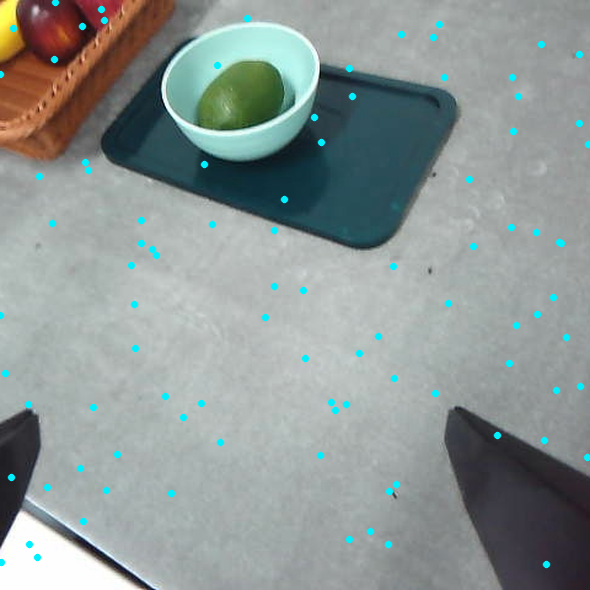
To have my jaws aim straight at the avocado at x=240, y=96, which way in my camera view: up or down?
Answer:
up
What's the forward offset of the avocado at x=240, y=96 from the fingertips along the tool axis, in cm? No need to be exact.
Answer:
approx. 33 cm
